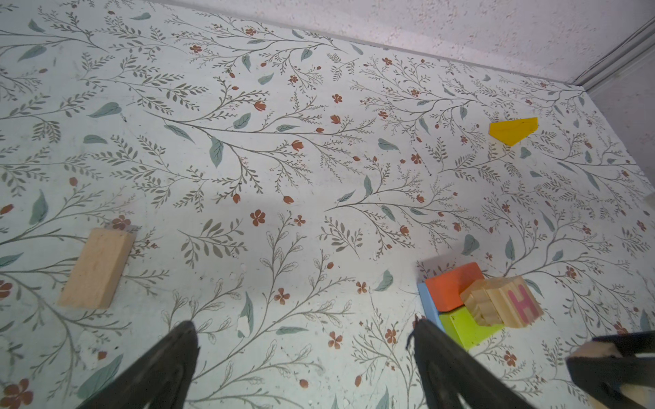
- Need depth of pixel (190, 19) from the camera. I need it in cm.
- Roughly 35.1 cm.
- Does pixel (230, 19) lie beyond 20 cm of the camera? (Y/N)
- Y
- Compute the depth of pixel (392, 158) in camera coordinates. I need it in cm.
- The camera is 32.0 cm from pixel (392, 158).
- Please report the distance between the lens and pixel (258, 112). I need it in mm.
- Approximately 305 mm.
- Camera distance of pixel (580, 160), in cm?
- About 40.7 cm from the camera.
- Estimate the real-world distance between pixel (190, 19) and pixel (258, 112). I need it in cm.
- About 19.4 cm, straight-line.
